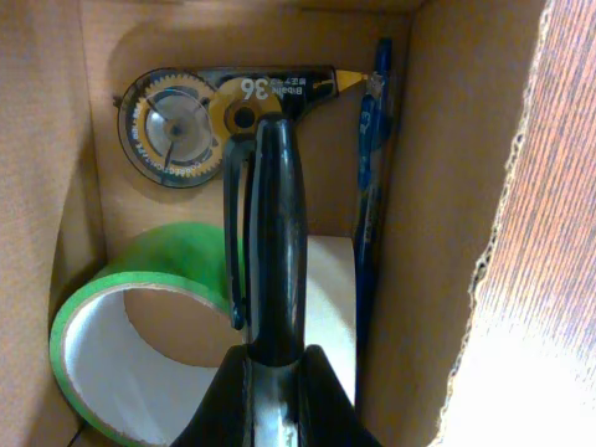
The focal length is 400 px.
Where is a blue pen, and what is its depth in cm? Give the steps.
Location: (374, 118)
Edges: (365, 348), (378, 44)
Apparent size = √((378 − 365)² + (348 − 44)²) = 304 px
Real size ≈ 13.1 cm
Depth = focal length × real size ÷ apparent size = 400 × 13.1 ÷ 304 = 17.2 cm
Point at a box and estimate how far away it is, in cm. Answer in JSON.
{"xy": [21, 199], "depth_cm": 14.3}
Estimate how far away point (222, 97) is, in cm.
15.9
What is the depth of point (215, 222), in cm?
18.7
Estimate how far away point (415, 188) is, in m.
0.128
